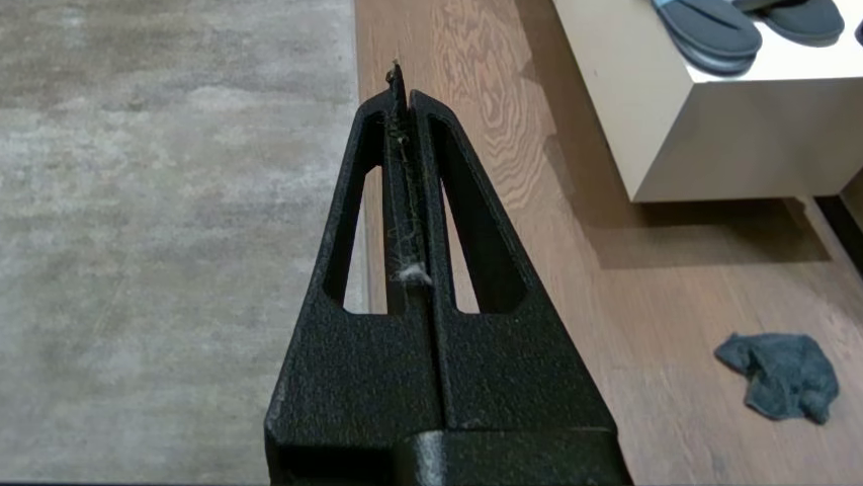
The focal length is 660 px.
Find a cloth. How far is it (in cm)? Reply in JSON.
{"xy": [781, 374], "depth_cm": 100.3}
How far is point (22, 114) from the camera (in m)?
1.44
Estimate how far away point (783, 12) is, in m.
0.99
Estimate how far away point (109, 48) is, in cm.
157.8
